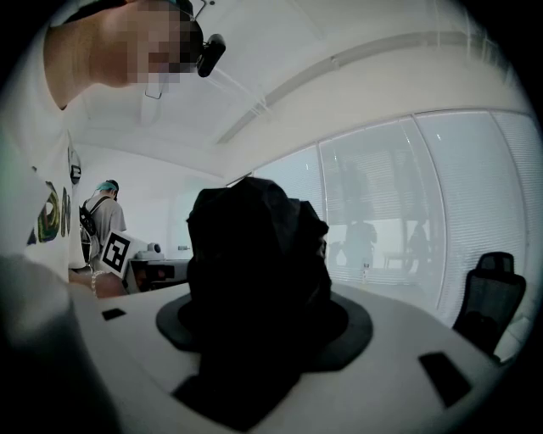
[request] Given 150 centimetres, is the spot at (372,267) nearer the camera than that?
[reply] Yep.
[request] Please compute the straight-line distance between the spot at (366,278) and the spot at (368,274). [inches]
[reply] 1.8
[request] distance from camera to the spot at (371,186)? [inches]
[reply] 39.8
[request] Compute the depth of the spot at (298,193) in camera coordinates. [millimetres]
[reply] 1547
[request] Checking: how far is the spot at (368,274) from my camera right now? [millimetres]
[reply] 947
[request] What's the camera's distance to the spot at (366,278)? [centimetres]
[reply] 94.9
